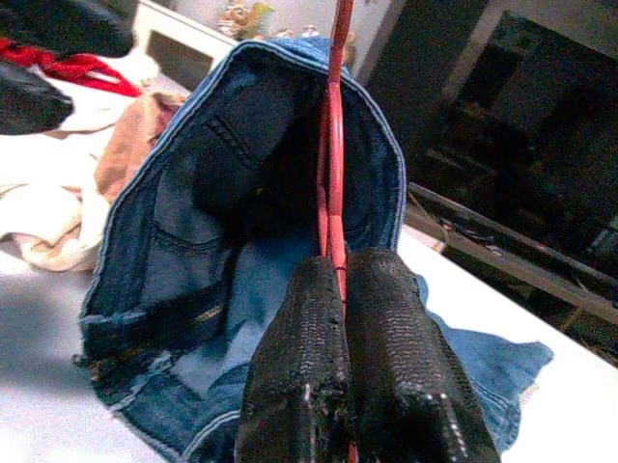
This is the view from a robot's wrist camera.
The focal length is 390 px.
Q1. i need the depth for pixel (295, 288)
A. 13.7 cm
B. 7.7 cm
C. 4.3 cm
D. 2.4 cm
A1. B

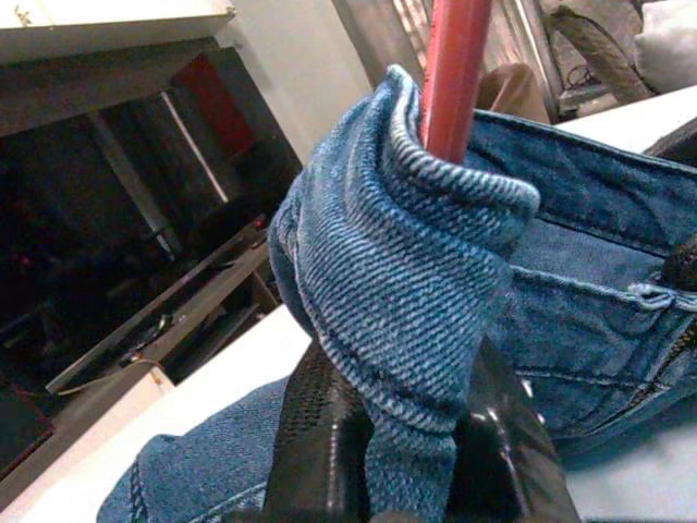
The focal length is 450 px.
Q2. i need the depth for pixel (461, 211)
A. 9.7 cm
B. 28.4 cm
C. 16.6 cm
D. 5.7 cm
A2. D

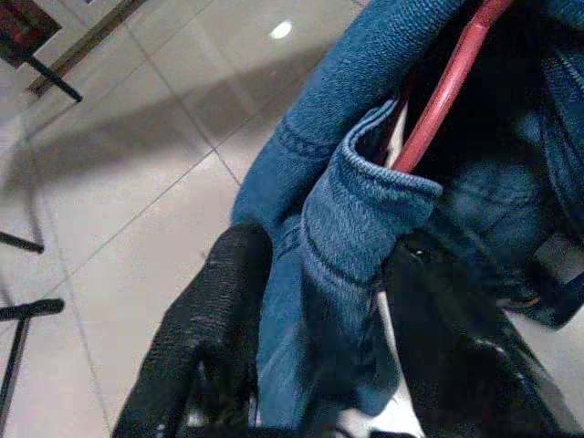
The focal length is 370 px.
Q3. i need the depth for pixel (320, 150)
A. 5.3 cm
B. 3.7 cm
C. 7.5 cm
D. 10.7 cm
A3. D

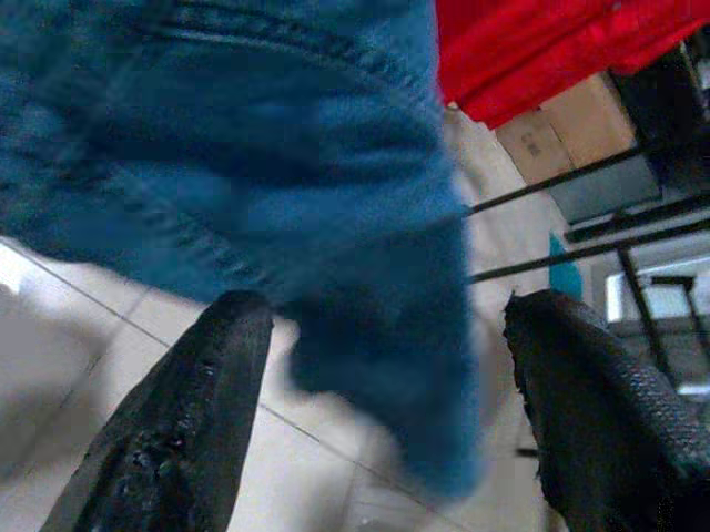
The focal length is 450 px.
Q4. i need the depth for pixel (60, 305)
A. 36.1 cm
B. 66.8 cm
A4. B

